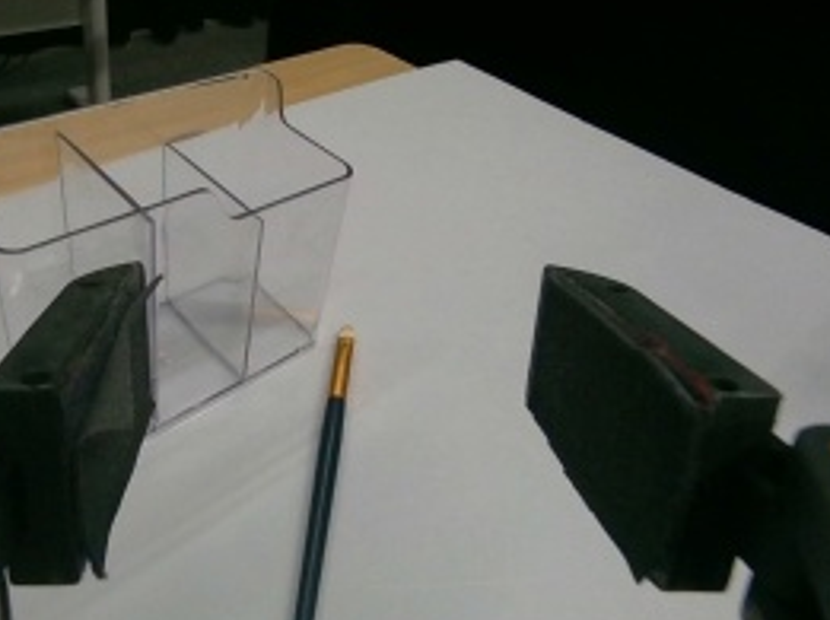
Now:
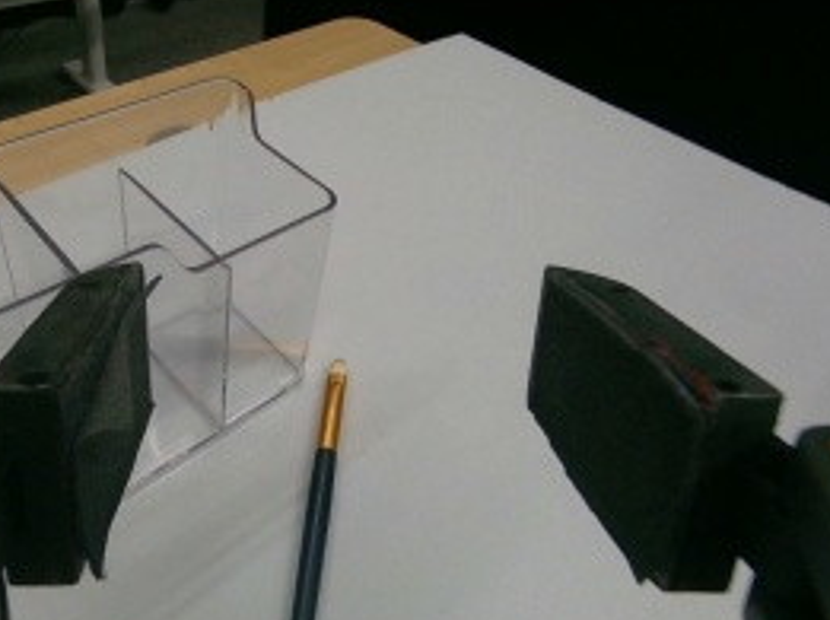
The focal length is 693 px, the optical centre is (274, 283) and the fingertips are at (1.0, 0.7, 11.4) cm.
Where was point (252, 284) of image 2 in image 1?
[273, 256]
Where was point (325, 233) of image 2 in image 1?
[341, 205]
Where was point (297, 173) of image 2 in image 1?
[318, 149]
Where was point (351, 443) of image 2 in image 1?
[358, 394]
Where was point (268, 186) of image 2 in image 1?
[293, 158]
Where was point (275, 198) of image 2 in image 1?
[299, 168]
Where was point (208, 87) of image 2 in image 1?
[242, 77]
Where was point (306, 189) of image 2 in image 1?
[326, 162]
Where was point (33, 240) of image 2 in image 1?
[97, 183]
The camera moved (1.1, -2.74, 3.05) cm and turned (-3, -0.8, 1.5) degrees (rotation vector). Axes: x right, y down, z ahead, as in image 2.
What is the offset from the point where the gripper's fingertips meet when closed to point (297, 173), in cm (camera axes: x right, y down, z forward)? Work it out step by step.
Match in image 1: (318, 149)
Lens distortion: small
Corrected for the turn = (318, 149) rotated by (3, 0.8, -1.5) degrees = (324, 110)
Disparity in y = 110 - 173 = -63 px
Pixels from centre = 110 - 283 = -173 px
Depth = (focal length * move down - pixels from centre * move ahead) / disparity = (693 * (-2.74) - (-173) * 3.05) / (-63) = (-1898.82 - (-527.65)) / (-63) = -1371.17 / (-63) = 21.8 cm
Right of the camera = (x - centre x) * depth / focal length = (297 - 274) * 21.8 / 693 = 0.7 cm
Down from the camera = (y - centre y) * depth / focal length = (173 - 283) * 21.8 / 693 = -3.5 cm
From the fingertips = (right, down, depth) - fingertips = (0.7, -3.5, 21.8) - (1.0, 0.7, 11.4) = (-0.3, -4.2, 10.4) cm
Is that point where the fingertips would close? no
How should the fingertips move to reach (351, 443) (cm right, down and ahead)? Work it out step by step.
Match in image 1: (358, 394)
Lens distortion: small
Corrected for the turn = (358, 394) rotated by (3, 0.8, -1.5) degrees = (370, 355)
Disparity in y = 355 - 443 = -88 px
Pixels from centre = 355 - 283 = 72 px
Depth = (focal length * move down - pixels from centre * move ahead) / disparity = (693 * (-2.74) - 72 * 3.05) / (-88) = (-1898.82 - 219.6) / (-88) = -2118.42 / (-88) = 24.1 cm
Right of the camera = (x - centre x) * depth / focal length = (351 - 274) * 24.1 / 693 = 2.7 cm
Down from the camera = (y - centre y) * depth / focal length = (443 - 283) * 24.1 / 693 = 5.6 cm
From the fingertips = (right, down, depth) - fingertips = (2.7, 5.6, 24.1) - (1.0, 0.7, 11.4) = (1.7, 4.9, 12.7) cm
Is that point where the fingertips would close? no
